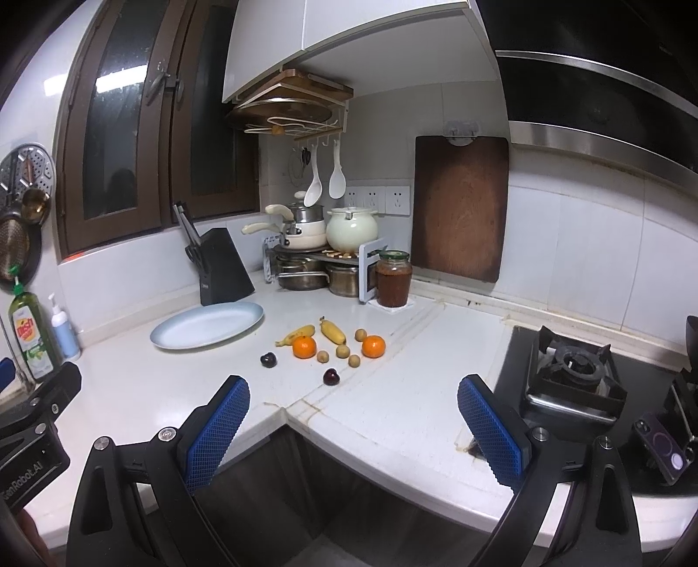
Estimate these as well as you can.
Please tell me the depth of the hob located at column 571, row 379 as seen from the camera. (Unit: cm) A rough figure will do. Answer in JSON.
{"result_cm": 34}

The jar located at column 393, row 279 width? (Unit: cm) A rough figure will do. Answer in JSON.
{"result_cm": 10}

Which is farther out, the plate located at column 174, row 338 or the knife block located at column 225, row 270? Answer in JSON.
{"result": "knife block"}

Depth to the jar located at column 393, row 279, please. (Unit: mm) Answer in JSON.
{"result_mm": 702}

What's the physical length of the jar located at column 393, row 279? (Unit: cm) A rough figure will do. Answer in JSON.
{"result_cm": 16}

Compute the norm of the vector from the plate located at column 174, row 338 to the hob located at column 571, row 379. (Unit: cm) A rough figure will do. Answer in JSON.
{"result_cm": 86}

